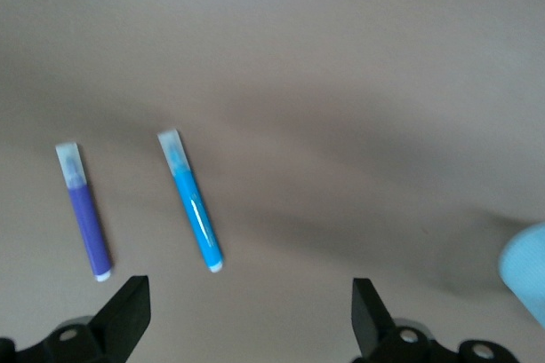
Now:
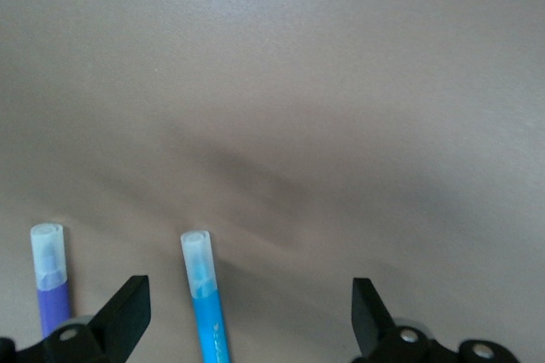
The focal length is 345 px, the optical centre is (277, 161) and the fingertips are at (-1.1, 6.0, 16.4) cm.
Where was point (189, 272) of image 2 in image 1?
[167, 157]
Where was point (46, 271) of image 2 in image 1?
[71, 175]
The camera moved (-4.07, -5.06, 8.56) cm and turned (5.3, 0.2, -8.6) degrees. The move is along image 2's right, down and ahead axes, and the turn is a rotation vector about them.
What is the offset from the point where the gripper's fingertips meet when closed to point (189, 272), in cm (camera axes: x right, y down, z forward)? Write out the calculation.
In image 1: (167, 157)
Lens distortion: small
Corrected for the turn = (167, 157) rotated by (-5.3, -0.2, 8.6) degrees = (165, 172)
Parallax in y = 172 - 272 = -100 px
Pixels from centre = 172 - 161 = 11 px
Depth = (focal length * move down - pixels from centre * move ahead) / parallax = (345 * (-5.06) - 11 * 8.56) / (-100) = (-1745.7 - 94.16) / (-100) = -1839.86 / (-100) = 18.4 cm
Right of the camera = (x - centre x) * depth / focal length = (189 - 277) * 18.4 / 345 = -4.7 cm
Down from the camera = (y - centre y) * depth / focal length = (272 - 161) * 18.4 / 345 = 5.9 cm
From the fingertips = (right, down, depth) - fingertips = (-4.7, 5.9, 18.4) - (-1.1, 6.0, 16.4) = (-3.6, -0.1, 2.0) cm
Between the fingers? no
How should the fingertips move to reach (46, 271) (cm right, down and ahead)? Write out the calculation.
In image 1: (71, 175)
Lens distortion: small
Corrected for the turn = (71, 175) rotated by (-5.3, -0.2, 8.6) degrees = (66, 176)
Parallax in y = 176 - 271 = -95 px
Pixels from centre = 176 - 161 = 15 px
Depth = (focal length * move down - pixels from centre * move ahead) / parallax = (345 * (-5.06) - 15 * 8.56) / (-95) = (-1745.7 - 128.4) / (-95) = -1874.1 / (-95) = 19.7 cm
Right of the camera ≈ -13.3 cm
Down from the camera ≈ 6.4 cm
From the fingertips = (right, down, depth) - fingertips = (-13.3, 6.4, 19.7) - (-1.1, 6.0, 16.4) = (-12.2, 0.4, 3.3) cm
Between the fingers? no
